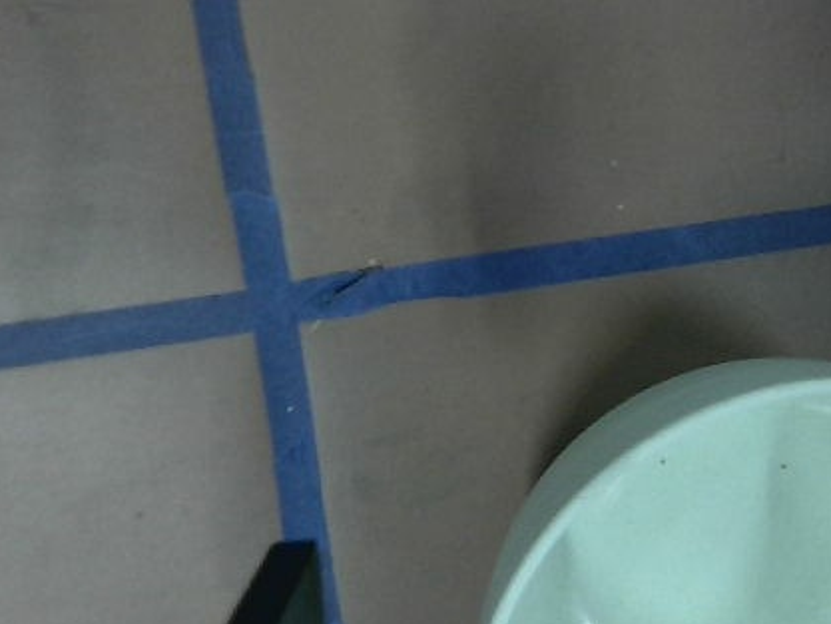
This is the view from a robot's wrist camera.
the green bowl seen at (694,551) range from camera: 239mm
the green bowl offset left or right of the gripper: Right: 31mm
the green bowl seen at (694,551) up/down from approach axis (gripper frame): Down: 36mm
